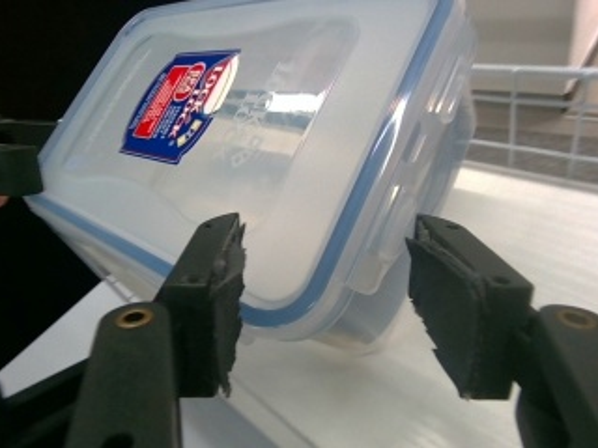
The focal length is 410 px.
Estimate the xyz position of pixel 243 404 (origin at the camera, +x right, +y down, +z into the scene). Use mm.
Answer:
(-48, 157, 353)

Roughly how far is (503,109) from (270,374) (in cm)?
150.5

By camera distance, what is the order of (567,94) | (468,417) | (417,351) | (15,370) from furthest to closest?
(567,94), (15,370), (417,351), (468,417)

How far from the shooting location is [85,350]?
0.480m

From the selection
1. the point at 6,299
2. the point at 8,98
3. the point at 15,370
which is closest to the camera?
the point at 15,370

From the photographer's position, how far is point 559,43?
4.334 feet

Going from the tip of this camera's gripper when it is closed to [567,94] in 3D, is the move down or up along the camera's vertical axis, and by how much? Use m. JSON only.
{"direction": "up", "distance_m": 0.466}

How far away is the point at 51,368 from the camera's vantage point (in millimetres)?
473

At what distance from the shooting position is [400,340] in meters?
0.349

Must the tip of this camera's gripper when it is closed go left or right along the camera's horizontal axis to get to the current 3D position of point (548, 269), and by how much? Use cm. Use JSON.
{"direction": "right", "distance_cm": 22.1}

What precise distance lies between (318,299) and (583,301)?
0.324 meters

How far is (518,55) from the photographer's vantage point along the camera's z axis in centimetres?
141.5

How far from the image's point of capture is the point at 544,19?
129.1cm

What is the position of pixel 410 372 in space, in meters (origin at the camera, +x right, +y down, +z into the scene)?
(0.090, 0.120, 0.328)

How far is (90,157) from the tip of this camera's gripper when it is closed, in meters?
0.163

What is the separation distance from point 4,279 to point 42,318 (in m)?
0.188

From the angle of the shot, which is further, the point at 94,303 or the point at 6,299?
the point at 6,299

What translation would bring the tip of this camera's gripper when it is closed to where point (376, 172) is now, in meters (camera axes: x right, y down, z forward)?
(0.017, -0.023, 0.017)

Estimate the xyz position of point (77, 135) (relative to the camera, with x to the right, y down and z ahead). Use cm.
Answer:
(-12.7, -5.1, 23.0)

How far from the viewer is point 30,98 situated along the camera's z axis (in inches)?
40.28

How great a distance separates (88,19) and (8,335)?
93.7 centimetres

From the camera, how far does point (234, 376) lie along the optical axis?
375mm

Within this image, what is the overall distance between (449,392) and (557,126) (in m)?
1.415

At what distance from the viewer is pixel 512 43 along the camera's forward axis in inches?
54.99

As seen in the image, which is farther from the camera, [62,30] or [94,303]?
[62,30]

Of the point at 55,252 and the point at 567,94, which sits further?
the point at 567,94

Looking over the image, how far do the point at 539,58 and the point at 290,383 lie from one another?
1.504 m
